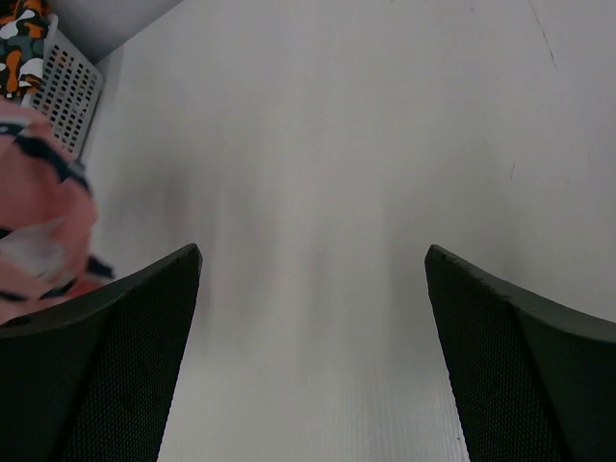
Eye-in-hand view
What's the depth to the surface at 478,368?
(1) 104 mm
(2) 202 mm
(1)
What's the distance to the surface at 245,144 from the camera position?
(1) 417 mm
(2) 257 mm
(3) 158 mm
(4) 678 mm
(1)
Please report the distance between the lens and the surface at 174,203.
(1) 454 mm
(2) 297 mm
(1)
